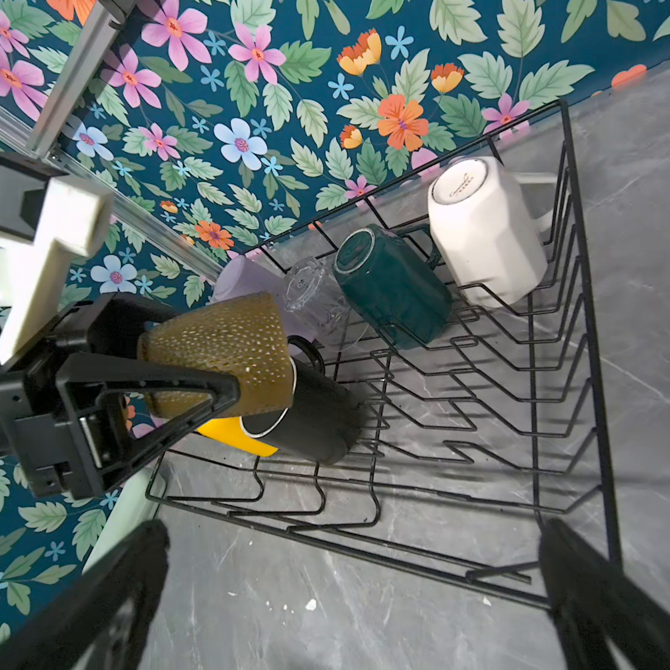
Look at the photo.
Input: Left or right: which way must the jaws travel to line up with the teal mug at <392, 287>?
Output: right
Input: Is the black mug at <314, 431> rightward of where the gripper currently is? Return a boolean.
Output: False
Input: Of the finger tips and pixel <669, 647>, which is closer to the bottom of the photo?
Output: Pixel <669, 647>
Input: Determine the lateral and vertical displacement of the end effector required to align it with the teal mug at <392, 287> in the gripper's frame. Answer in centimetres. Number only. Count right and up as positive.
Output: [4.3, -3.7]
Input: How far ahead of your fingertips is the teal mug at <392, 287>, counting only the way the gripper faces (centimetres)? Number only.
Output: 25.1
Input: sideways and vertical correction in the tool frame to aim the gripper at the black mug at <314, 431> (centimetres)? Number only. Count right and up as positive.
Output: [-2.9, -15.8]
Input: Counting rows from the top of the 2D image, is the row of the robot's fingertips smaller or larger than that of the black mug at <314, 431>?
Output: Larger
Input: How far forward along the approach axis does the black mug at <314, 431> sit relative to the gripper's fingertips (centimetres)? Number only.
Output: 21.3
